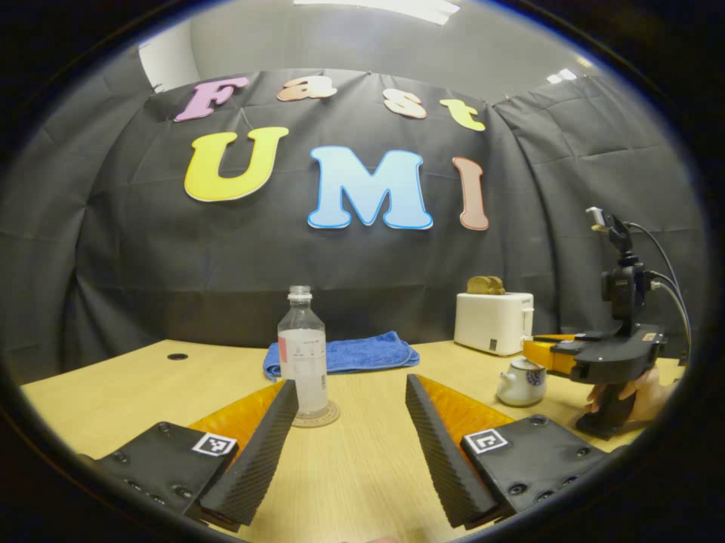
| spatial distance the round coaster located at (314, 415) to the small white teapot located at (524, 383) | 31 centimeters |
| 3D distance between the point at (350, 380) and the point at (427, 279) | 41 centimeters |
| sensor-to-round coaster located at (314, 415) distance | 28 centimeters |
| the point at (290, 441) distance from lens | 22 centimeters |
